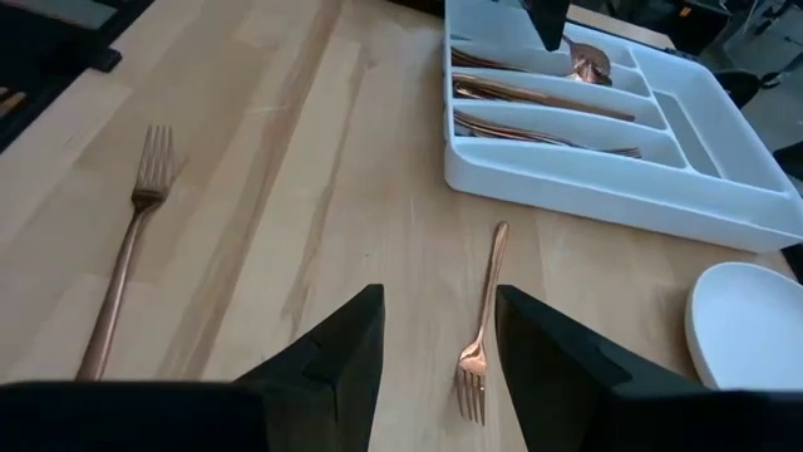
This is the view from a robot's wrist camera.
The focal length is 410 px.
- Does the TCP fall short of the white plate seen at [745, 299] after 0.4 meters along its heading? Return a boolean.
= false
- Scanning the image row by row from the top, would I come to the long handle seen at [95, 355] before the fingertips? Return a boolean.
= false
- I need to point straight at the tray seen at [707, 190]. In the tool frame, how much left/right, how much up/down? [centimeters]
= 30.2 right, 5.3 down
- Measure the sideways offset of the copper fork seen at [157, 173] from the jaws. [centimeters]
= 19.8 left
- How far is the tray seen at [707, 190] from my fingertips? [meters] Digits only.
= 0.434
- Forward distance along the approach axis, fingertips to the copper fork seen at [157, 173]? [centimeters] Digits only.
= 20.5
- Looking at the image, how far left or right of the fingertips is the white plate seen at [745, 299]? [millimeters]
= 303 right
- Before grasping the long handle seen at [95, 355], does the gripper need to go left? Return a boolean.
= true
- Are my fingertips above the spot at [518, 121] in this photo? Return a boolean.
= false
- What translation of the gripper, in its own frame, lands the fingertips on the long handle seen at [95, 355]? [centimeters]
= 18.4 left, 9.1 down, 9.1 forward
